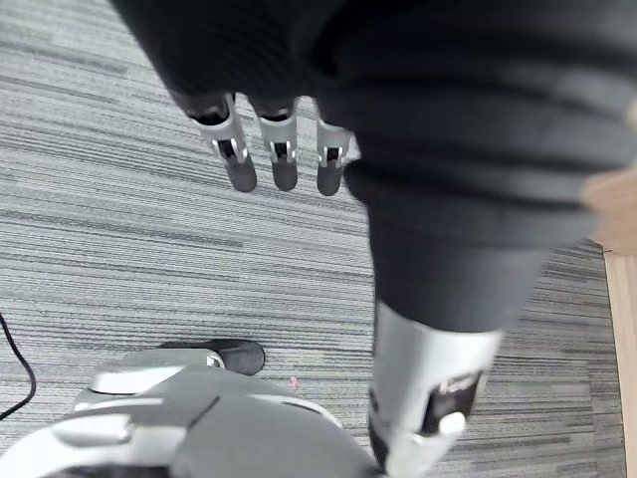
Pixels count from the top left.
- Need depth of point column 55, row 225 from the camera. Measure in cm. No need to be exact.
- 51 centimetres.
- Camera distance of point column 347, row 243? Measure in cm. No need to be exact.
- 68 centimetres.
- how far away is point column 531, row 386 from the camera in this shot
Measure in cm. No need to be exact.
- 76 centimetres.
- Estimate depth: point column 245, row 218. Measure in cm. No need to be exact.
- 61 centimetres.
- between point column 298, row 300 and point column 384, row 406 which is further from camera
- Point column 298, row 300.
